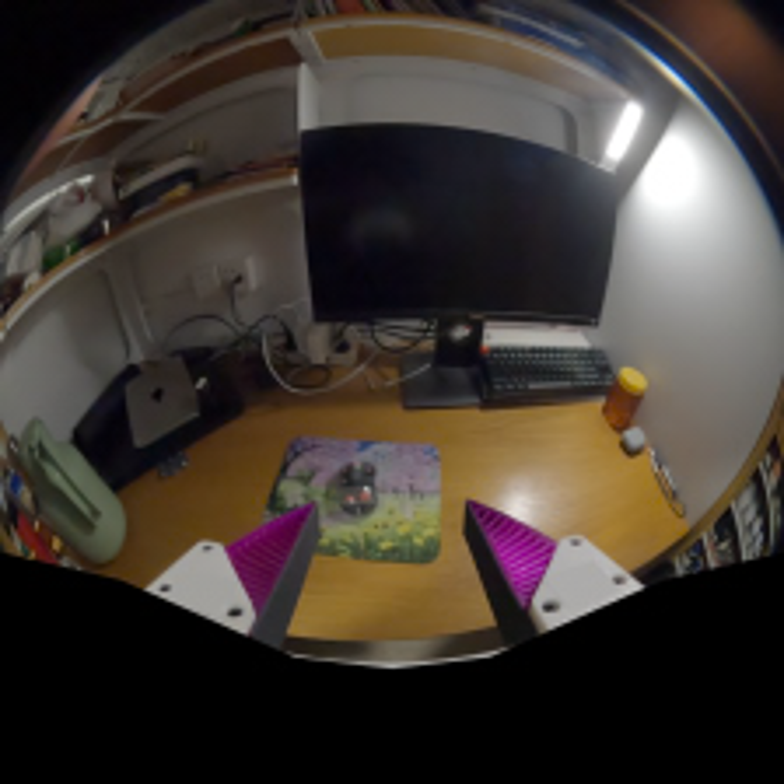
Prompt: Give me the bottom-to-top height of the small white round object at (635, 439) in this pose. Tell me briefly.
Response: It's 0.033 m tall.

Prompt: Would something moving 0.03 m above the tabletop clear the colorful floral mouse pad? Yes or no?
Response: no

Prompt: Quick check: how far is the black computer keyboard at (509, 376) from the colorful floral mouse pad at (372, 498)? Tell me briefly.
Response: Roughly 0.364 m in a straight line.

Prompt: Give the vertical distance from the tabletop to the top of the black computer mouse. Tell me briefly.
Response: It reaches 0.043 m.

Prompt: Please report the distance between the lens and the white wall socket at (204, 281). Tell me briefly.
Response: Close to 0.641 m.

